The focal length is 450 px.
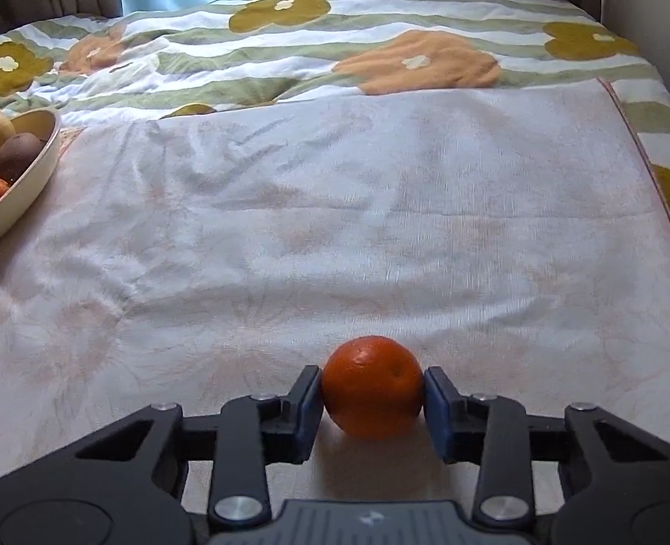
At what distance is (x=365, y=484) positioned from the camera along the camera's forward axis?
149mm

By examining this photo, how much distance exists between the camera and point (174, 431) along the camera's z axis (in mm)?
84

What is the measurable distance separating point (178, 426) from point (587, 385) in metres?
0.15

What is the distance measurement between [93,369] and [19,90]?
4.008 feet

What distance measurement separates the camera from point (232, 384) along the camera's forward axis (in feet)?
0.60

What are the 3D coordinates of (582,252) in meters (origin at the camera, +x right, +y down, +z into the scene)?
(0.118, -0.010, 0.194)

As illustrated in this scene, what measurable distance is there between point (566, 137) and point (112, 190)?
0.30 m

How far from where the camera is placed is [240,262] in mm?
226

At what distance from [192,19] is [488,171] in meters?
1.09

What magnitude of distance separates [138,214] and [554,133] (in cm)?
26.8

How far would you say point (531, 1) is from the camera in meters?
0.93

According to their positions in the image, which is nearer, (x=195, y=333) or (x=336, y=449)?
(x=336, y=449)

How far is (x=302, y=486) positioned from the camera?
152 millimetres

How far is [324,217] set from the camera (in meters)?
0.24

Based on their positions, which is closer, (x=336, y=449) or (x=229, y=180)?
(x=336, y=449)

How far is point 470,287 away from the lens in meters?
0.20

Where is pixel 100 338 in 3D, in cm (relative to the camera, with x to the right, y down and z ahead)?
(-12.0, 3.3, 20.7)

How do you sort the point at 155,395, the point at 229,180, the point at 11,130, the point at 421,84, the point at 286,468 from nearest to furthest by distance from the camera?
the point at 286,468 < the point at 155,395 < the point at 229,180 < the point at 11,130 < the point at 421,84

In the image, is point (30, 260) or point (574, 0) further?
point (574, 0)

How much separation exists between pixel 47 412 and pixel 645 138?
2.212 feet

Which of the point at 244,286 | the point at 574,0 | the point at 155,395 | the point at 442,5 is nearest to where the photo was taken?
the point at 155,395

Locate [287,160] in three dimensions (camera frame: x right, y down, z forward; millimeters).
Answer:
(-30, -69, 275)

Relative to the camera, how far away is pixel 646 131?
0.49m
